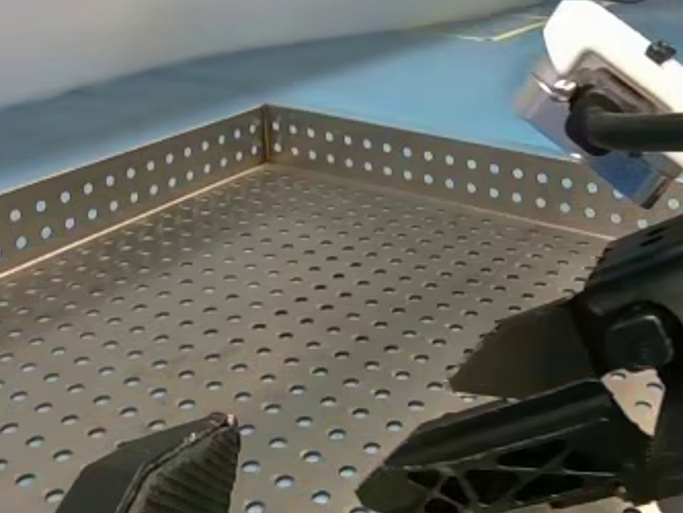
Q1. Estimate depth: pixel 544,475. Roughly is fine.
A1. 18 centimetres

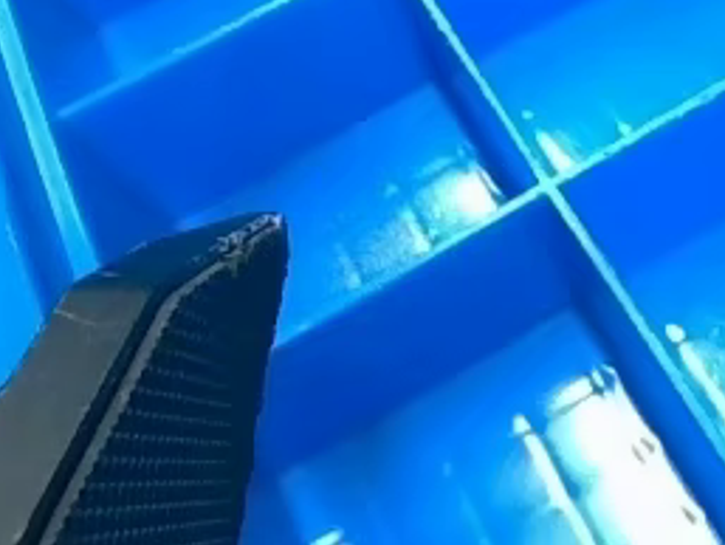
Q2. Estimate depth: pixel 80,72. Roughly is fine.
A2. 20 centimetres

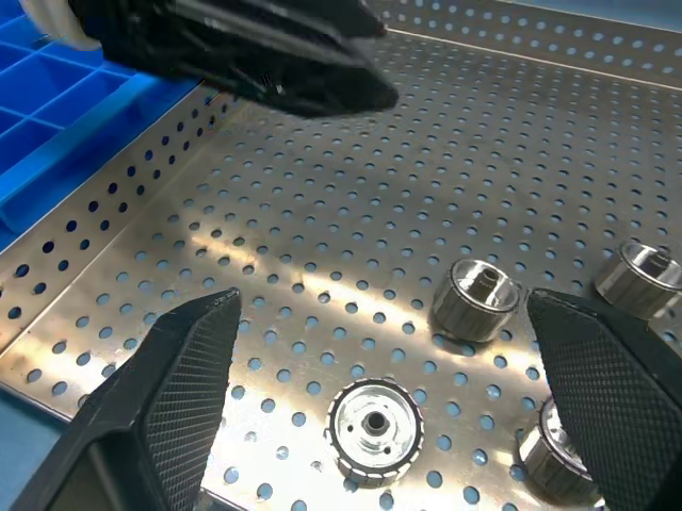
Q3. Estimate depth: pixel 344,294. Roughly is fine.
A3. 23 centimetres

